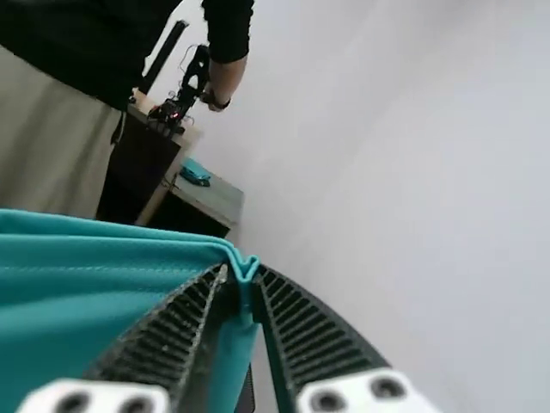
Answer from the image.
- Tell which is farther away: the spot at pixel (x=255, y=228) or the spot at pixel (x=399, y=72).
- the spot at pixel (x=255, y=228)
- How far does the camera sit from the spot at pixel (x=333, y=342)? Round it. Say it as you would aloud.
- nine centimetres
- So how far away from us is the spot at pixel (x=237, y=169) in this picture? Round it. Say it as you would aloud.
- one hundred fifty-four centimetres
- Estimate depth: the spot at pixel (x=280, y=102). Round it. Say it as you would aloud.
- one hundred forty-nine centimetres
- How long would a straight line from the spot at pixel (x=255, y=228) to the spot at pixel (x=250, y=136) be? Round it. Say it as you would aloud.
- thirty-seven centimetres
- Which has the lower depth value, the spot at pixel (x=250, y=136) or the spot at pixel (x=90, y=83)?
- the spot at pixel (x=90, y=83)
